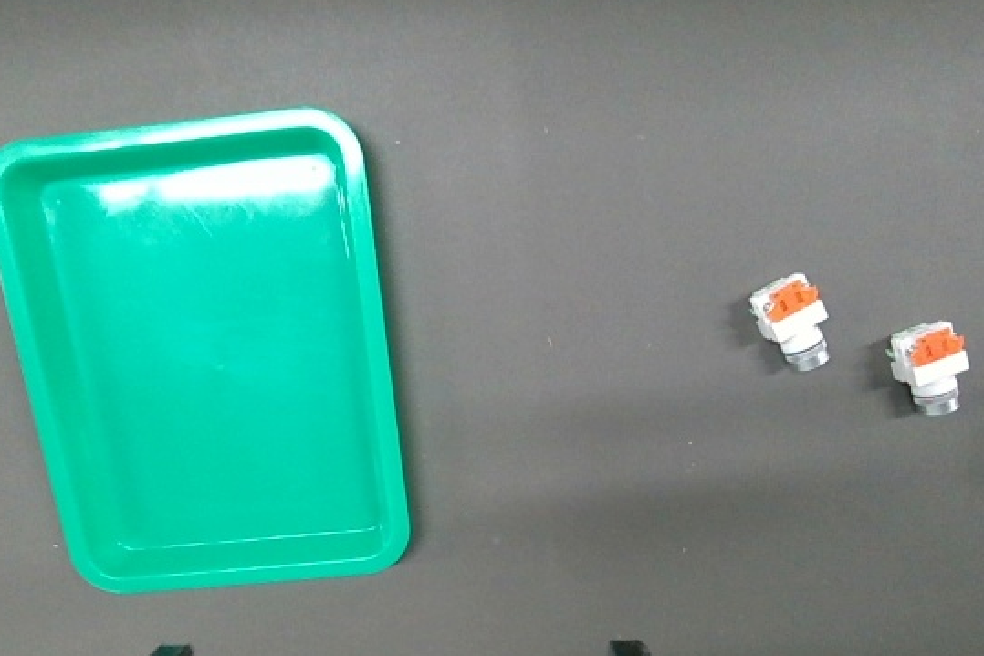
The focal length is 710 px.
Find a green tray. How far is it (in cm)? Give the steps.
Location: (190, 269)
Opposite edges: (166, 125), (223, 584)
Span in pixels = sqrt((223 - 166)^2 + (584 - 125)^2) = 463 px
True span: about 33.3 cm
Depth = focal length * true span / span in pixels = 710 * 33.3 / 463 = 51.1 cm
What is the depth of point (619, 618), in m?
0.57
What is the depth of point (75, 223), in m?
0.51
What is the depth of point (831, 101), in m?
0.47
